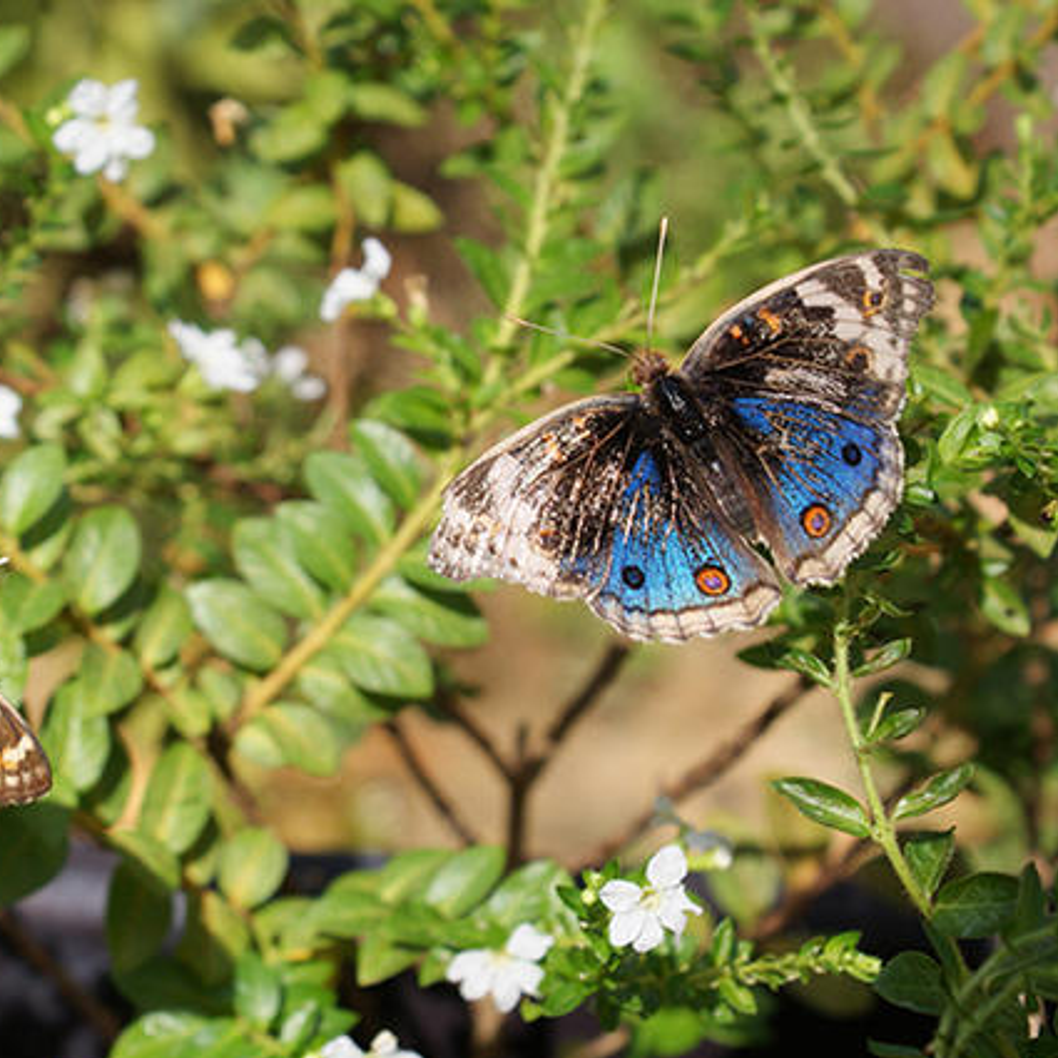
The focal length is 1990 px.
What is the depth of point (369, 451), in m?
0.22
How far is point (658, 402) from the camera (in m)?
0.21
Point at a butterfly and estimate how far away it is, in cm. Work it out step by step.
Pixel: (708, 464)
Edges: (454, 578), (932, 304)
Span in pixels = √((932 - 454)² + (578 - 304)²) = 551 px
Real span ≈ 5.5 cm
Depth = focal length × real span / span in pixels = 1990 × 5.5 / 551 = 19.9 cm
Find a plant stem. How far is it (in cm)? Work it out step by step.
Pixel: (867, 775)
Edges: (837, 621), (924, 917)
Span in pixels = √((924 - 837)² + (917 - 621)²) = 309 px
Real span ≈ 2.7 cm
Depth = focal length × real span / span in pixels = 1990 × 2.7 / 309 = 17.4 cm
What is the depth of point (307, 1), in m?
0.25
